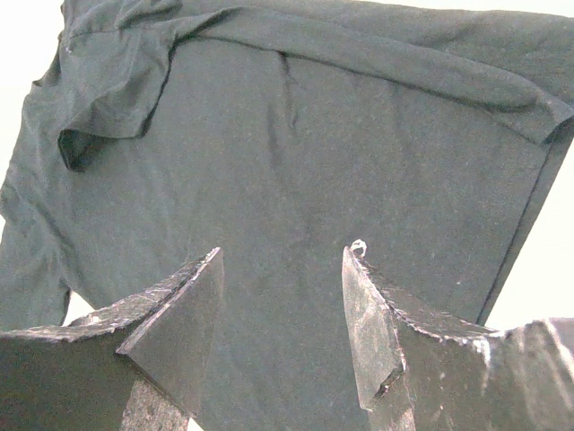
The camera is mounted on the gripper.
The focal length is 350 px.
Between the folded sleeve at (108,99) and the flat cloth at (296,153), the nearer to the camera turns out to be the flat cloth.
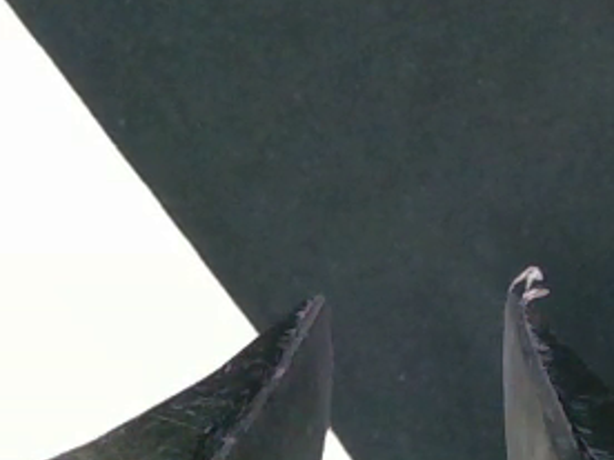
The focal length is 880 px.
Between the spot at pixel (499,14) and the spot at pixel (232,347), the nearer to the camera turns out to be the spot at pixel (499,14).
